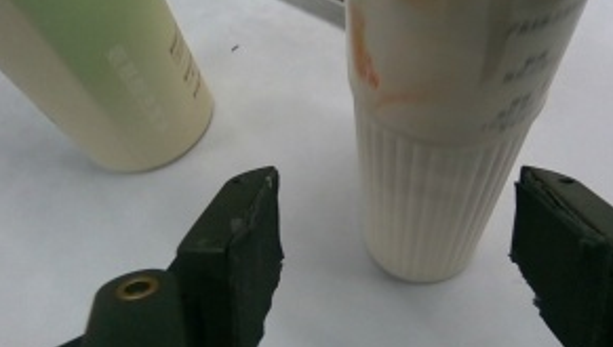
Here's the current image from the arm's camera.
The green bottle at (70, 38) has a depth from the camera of 7.4 in.
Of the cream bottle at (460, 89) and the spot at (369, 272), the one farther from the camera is the spot at (369, 272).
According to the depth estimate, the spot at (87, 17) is 7.3 in from the camera.
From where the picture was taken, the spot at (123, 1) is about 7.6 in away.
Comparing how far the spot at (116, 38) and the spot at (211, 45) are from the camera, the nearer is the spot at (116, 38).
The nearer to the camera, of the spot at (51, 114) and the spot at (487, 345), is the spot at (487, 345).
